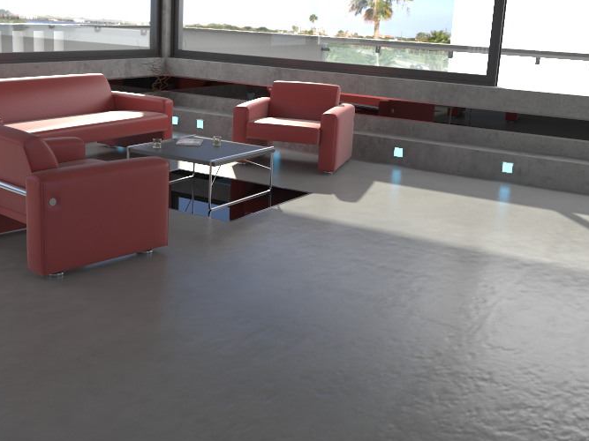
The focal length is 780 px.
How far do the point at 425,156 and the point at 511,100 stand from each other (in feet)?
3.69

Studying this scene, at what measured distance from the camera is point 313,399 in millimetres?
3565

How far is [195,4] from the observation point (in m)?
10.9

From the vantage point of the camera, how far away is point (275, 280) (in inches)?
200

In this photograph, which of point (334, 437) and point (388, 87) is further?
point (388, 87)

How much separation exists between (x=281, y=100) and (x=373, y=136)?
1182 millimetres

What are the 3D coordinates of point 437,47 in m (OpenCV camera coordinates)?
(1.69, -2.06, 9.29)

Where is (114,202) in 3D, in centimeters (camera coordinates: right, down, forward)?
(-117, -12, 506)

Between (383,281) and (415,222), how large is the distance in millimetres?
1625

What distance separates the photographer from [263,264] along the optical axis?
5.38 m

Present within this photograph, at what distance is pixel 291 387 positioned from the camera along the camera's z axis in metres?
3.67

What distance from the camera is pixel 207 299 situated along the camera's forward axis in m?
4.68

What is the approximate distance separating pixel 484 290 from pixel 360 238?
1.26 metres

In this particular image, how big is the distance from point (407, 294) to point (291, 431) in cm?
189

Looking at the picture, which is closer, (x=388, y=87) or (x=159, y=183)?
(x=159, y=183)

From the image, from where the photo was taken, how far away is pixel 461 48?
30.0 ft

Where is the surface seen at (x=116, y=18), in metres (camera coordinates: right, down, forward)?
(-2.38, -2.70, 10.27)

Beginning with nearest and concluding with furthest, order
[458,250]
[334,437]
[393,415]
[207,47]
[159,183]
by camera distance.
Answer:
[334,437]
[393,415]
[159,183]
[458,250]
[207,47]

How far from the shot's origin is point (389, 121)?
31.4ft

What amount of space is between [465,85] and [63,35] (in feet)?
16.1

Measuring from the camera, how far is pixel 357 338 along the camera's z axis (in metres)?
4.26

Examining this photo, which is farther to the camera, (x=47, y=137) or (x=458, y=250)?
(x=47, y=137)

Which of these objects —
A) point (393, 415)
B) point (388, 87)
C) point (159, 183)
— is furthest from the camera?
point (388, 87)
